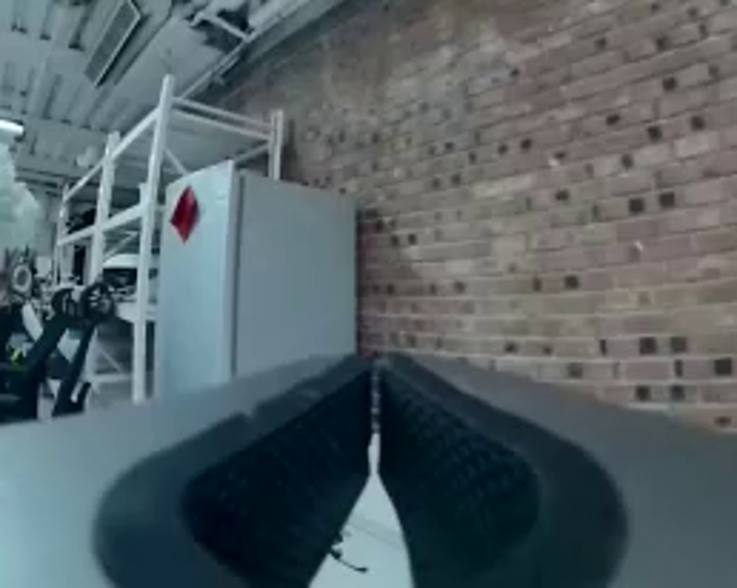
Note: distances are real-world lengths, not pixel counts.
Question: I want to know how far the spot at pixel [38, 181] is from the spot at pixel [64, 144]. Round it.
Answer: ~1.2 m

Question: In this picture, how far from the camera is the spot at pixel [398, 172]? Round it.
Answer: ~1.5 m

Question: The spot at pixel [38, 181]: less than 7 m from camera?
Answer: yes

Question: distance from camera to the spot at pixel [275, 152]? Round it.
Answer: ~2.0 m

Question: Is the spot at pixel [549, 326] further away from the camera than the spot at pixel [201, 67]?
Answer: no

